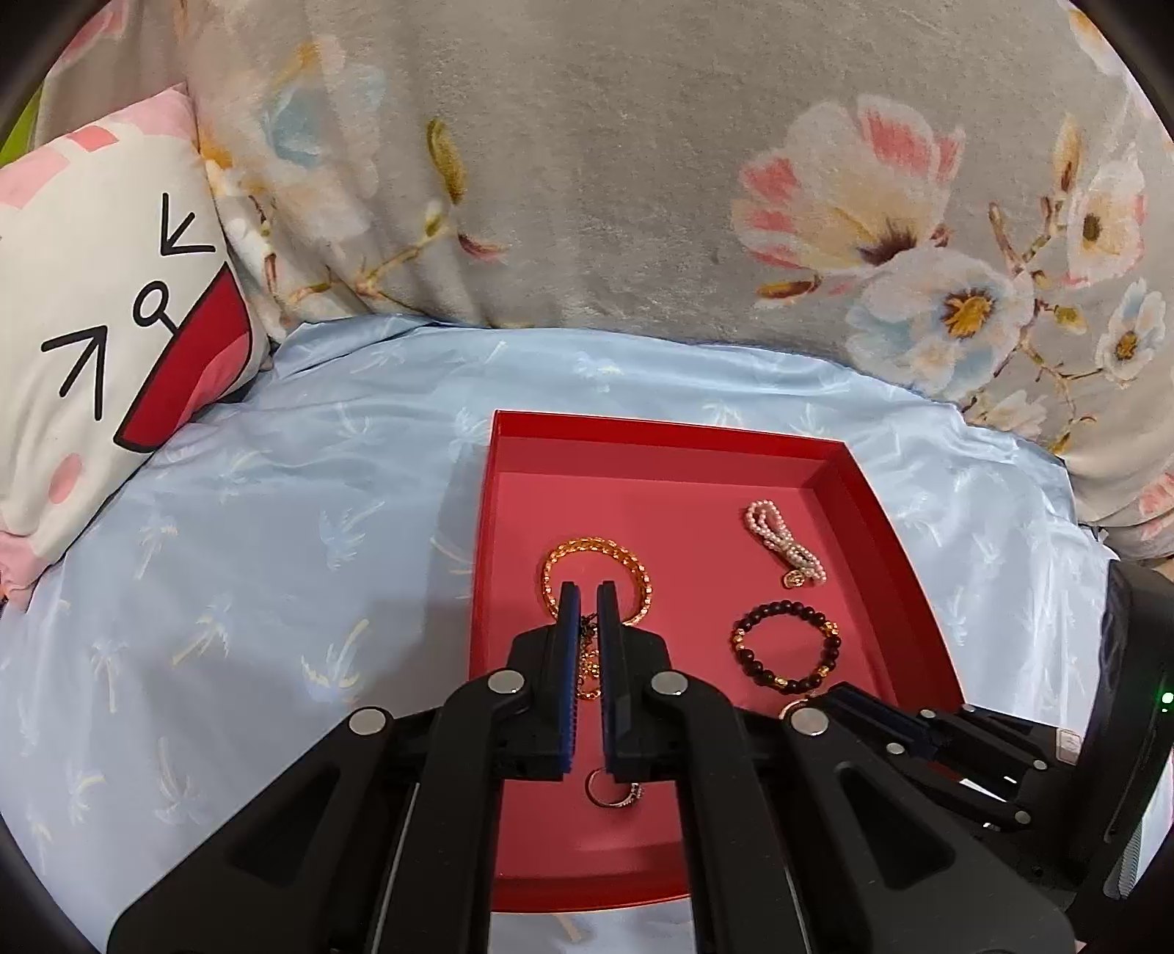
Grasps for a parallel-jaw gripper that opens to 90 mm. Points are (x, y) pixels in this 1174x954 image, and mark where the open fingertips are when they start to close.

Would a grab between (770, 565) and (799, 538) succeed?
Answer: Yes

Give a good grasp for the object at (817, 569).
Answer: [[764, 564], [795, 528]]

